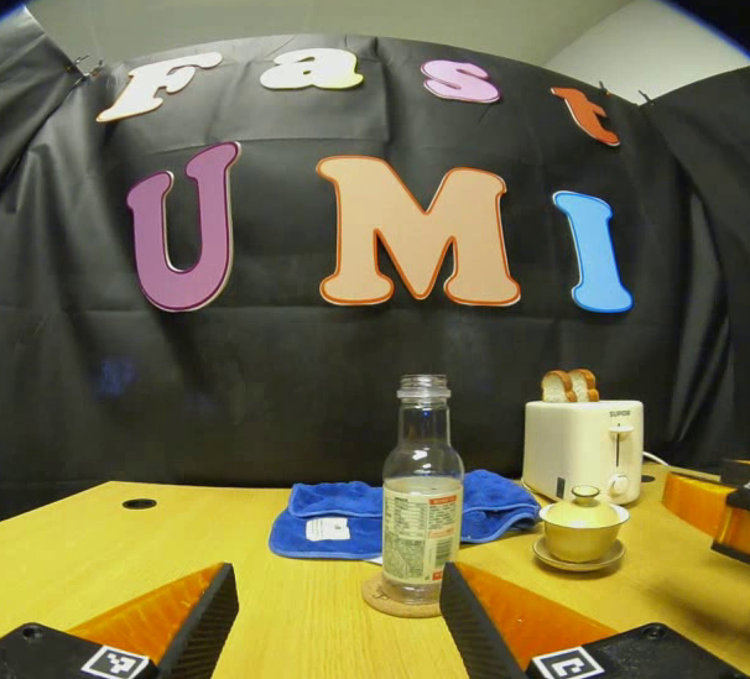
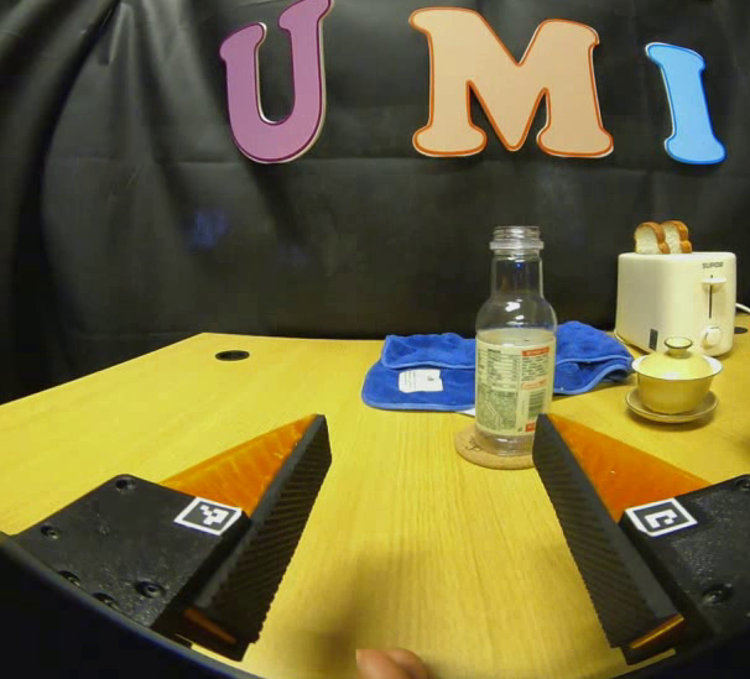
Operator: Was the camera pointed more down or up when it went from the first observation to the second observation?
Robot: Down
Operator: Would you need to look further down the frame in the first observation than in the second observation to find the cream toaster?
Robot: Yes
